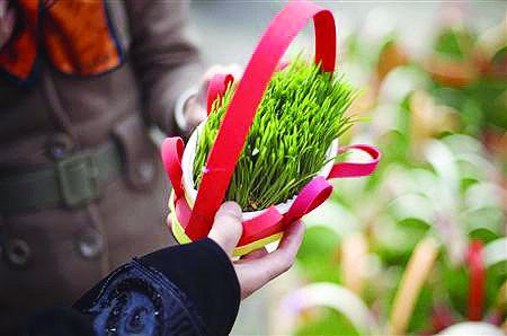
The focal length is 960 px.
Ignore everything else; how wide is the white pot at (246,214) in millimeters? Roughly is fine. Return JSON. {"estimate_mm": 132}
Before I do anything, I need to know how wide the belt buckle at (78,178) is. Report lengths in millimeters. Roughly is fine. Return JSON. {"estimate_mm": 48}
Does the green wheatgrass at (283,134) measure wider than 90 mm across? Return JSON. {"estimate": true}
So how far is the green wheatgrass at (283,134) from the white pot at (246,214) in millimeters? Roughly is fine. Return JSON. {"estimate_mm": 81}
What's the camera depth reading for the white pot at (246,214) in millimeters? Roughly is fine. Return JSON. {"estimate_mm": 865}
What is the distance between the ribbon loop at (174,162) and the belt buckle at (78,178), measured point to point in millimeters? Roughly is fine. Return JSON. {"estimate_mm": 286}
